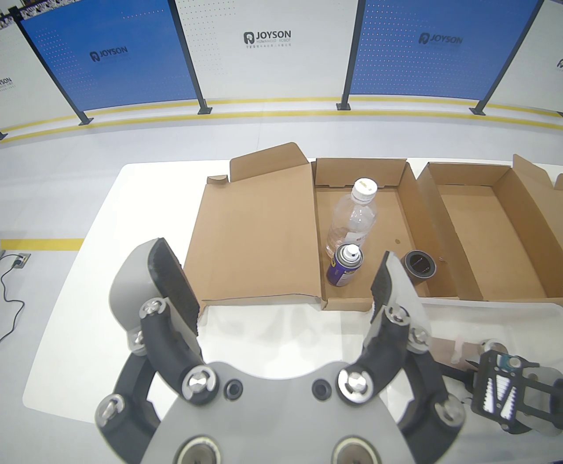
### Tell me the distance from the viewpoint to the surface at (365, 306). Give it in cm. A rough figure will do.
about 34 centimeters

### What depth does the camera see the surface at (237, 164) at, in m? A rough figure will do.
about 0.49 meters

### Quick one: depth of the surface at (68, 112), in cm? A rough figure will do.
about 232 centimeters

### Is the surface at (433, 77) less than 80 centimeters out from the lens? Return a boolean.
false

